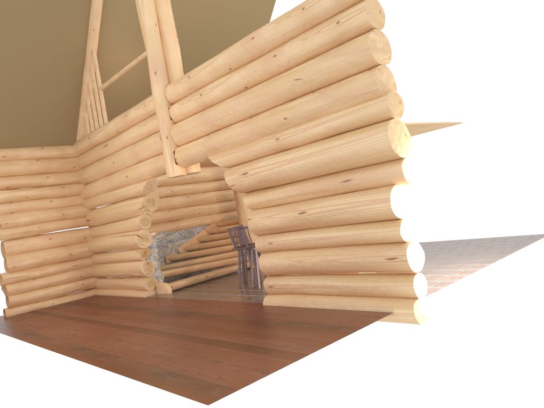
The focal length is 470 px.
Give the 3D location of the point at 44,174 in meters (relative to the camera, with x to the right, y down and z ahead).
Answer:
(-6.32, -0.82, 13.08)

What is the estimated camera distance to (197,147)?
904 centimetres

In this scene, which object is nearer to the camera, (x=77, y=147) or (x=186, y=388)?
(x=186, y=388)

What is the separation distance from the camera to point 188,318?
800 cm

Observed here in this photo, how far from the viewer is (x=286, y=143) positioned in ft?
24.1

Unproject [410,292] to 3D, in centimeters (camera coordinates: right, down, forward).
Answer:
(176, 113, 598)

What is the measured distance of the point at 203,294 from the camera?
10.4m

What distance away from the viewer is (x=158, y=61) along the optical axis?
32.0 ft

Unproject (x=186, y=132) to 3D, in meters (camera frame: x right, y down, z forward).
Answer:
(-1.68, -1.41, 9.30)

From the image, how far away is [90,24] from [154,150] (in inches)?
173

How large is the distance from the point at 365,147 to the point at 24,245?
10.3 meters

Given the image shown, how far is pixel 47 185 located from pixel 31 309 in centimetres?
338

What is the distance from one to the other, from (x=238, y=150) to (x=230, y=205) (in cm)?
678

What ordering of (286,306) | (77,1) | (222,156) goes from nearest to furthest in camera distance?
(286,306) < (222,156) < (77,1)

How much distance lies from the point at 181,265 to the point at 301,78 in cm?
746

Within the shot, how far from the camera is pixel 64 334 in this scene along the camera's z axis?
8.46 metres

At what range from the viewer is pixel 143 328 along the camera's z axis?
786 cm

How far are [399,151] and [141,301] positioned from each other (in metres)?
7.31

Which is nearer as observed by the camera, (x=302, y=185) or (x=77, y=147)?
(x=302, y=185)

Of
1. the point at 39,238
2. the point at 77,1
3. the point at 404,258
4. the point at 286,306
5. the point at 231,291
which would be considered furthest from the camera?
the point at 39,238

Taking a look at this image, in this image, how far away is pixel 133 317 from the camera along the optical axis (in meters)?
8.94

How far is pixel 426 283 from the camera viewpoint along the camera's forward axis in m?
6.14
